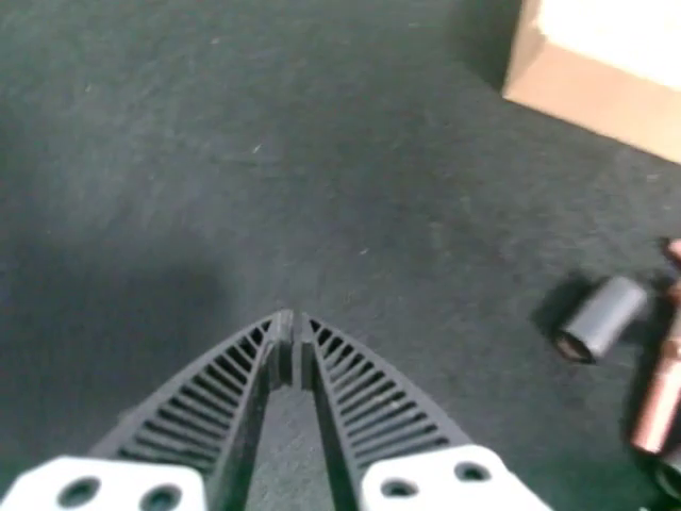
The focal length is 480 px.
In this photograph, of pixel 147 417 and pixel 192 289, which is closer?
pixel 147 417

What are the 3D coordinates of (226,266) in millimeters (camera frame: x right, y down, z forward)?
(-38, 7, 177)

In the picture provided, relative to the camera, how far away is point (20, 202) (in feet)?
0.575

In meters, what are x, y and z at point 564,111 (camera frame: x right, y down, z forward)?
(0.105, -0.061, 0.216)

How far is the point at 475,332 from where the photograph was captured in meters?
0.181

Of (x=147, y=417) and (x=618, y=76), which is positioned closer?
(x=147, y=417)

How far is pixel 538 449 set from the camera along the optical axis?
0.559 ft

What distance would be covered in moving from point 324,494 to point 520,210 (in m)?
0.132

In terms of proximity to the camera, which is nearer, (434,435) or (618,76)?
(434,435)

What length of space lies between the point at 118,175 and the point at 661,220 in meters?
0.224

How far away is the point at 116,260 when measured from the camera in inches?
6.80

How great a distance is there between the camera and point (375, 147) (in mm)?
200

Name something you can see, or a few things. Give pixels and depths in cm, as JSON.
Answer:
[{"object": "sleeve", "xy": [601, 315], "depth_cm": 17.7}, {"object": "bolt", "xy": [665, 397], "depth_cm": 17.5}, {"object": "cardboard box", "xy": [607, 75], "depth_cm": 19.4}]

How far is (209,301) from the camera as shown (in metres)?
0.172

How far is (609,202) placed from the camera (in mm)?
208

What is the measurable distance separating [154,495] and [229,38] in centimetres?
18.7

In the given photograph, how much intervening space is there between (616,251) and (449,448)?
0.521 ft

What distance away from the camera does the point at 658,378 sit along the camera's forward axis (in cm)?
18.0
